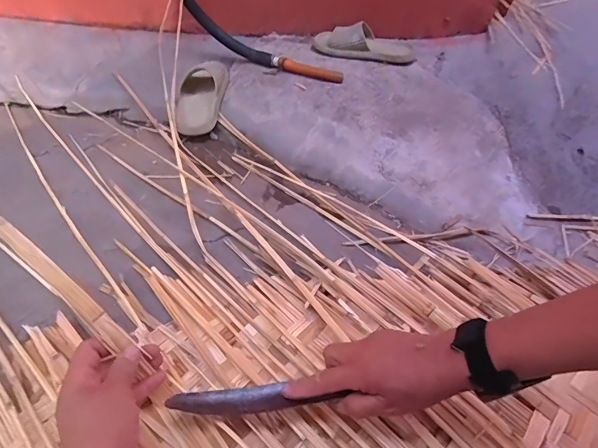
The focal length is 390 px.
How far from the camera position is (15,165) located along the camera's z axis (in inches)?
27.94

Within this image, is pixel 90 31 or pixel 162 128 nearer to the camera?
pixel 162 128

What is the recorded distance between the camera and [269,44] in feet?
3.43

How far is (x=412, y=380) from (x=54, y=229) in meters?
0.56

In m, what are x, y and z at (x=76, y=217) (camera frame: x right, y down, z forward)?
(-0.356, -0.010, 0.630)

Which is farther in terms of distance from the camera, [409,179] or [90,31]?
[90,31]

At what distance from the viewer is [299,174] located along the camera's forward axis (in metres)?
0.78

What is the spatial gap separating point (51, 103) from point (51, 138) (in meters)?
0.13

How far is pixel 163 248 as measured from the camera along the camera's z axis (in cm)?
58.7

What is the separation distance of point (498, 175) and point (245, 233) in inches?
20.27

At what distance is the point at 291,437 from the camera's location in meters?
0.42

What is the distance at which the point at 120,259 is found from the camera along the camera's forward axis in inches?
22.54

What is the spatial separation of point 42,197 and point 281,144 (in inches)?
17.09

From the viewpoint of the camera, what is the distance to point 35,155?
740 millimetres

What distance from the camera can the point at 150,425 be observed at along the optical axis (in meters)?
0.42

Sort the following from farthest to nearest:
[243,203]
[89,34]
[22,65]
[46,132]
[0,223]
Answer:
1. [89,34]
2. [22,65]
3. [46,132]
4. [243,203]
5. [0,223]

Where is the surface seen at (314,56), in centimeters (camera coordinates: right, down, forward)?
(4.0, -43.5, 102.2)

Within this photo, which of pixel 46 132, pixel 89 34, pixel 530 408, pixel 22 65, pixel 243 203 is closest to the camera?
pixel 530 408

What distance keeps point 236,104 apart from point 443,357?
71.2cm

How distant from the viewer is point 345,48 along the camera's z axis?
1003 millimetres

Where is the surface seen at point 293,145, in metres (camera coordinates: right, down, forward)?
(-0.011, -0.158, 0.795)

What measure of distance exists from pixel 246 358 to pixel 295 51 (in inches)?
32.63
